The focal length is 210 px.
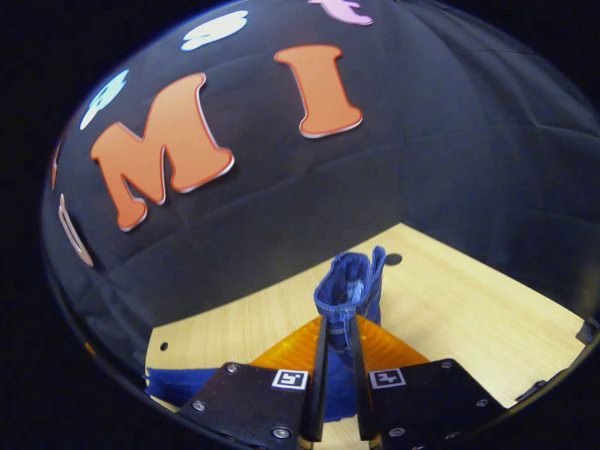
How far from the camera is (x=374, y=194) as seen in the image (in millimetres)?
511

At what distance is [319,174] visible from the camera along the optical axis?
44.6cm

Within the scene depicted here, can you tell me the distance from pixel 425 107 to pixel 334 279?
62.3 cm

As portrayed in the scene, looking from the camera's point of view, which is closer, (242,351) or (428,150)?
(242,351)

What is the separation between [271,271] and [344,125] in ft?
1.498

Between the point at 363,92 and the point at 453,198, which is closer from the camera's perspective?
the point at 363,92

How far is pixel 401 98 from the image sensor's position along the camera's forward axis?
1.309 ft

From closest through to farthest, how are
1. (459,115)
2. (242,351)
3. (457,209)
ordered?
(242,351)
(459,115)
(457,209)

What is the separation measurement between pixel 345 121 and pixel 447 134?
336 mm

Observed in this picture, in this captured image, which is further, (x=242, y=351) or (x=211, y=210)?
(x=211, y=210)

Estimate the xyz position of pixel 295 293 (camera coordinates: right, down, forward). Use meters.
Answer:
(-0.012, 0.154, 0.379)

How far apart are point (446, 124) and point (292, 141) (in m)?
0.466

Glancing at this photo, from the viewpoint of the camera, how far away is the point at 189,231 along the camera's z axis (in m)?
0.412

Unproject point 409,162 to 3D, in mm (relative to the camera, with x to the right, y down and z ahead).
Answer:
(309, -213, 493)

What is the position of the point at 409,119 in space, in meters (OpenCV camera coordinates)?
(0.293, -0.349, 0.433)

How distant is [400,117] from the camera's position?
0.426 m

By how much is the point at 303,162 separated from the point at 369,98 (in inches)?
10.34

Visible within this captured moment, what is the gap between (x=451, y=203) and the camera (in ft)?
1.639

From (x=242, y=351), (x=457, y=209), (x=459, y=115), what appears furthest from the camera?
(x=457, y=209)

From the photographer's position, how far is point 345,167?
458 mm

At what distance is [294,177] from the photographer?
43.5 centimetres

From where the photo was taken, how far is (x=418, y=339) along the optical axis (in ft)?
0.590

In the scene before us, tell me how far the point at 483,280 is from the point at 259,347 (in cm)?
38.3
